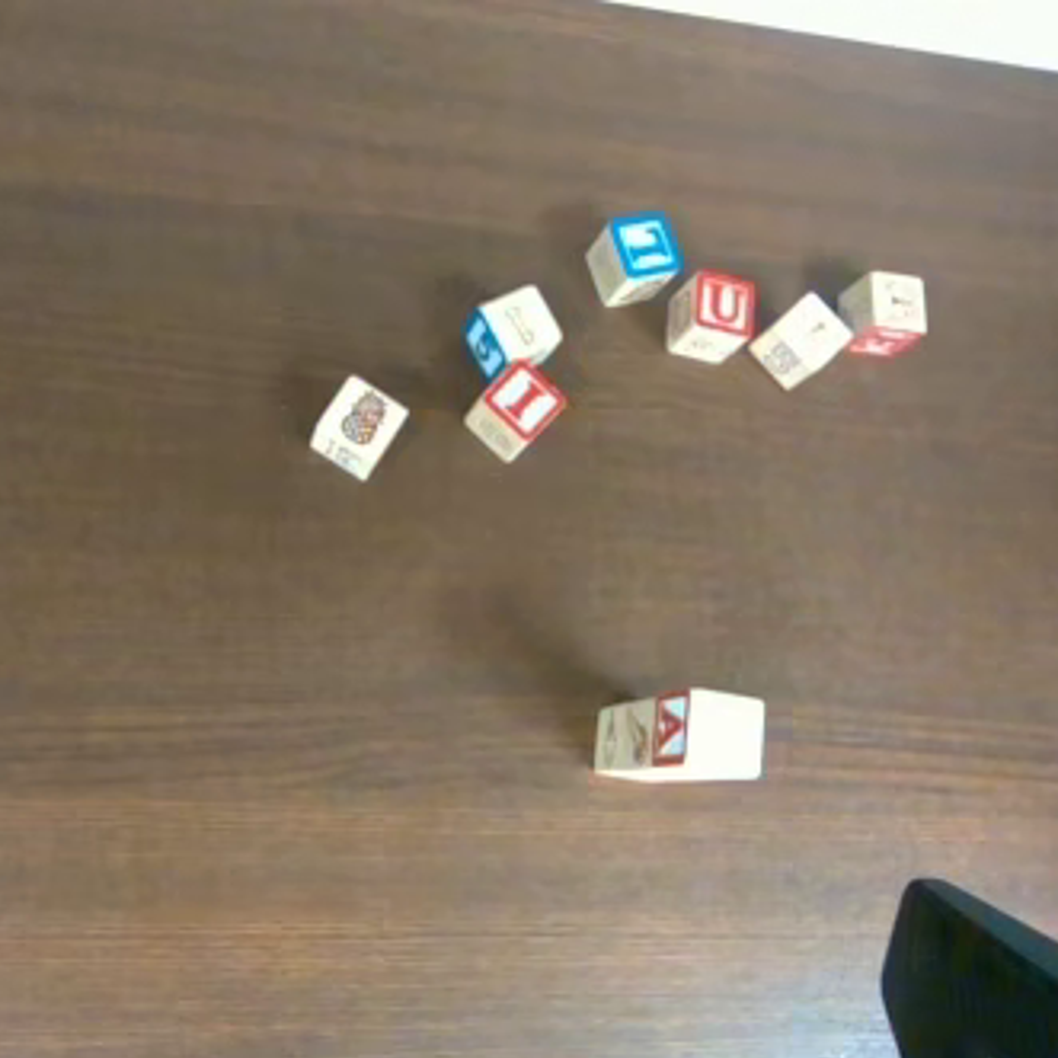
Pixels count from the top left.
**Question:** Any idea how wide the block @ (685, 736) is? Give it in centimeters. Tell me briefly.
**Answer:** Roughly 3.4 centimetres.

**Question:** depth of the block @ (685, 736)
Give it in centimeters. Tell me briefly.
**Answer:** About 39.2 centimetres.

